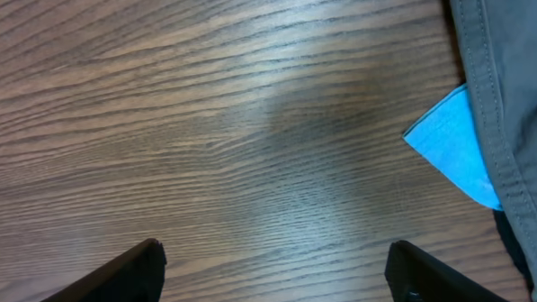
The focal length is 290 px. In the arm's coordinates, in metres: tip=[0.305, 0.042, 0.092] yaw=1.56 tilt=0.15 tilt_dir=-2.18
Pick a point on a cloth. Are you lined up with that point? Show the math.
Cloth: pixel (441, 136)
Going straight down, the gripper lands at: (296, 150)
Offset right in the picture ≈ 0.086 m
Offset up in the picture ≈ 0.015 m
Picture right, in the arm's axes = (cos(yaw), sin(yaw)) = (cos(1.56), sin(1.56)) = (0.011, 1.000)
Picture up, in the arm's axes = (-sin(yaw), cos(yaw)) = (-1.000, 0.011)
Move = offset right · picture right + offset up · picture up = 0.086 · (0.011, 1.000) + 0.015 · (-1.000, 0.011) = (-0.014, 0.086) m
Target = tip + move = (0.305, 0.042) + (-0.014, 0.086) = (0.291, 0.128) m
Distance to move = √((-0.014)² + 0.086²) = 0.087 m
Lined up (within 0.02 m)? 0.087 ≥ 0.02, so no
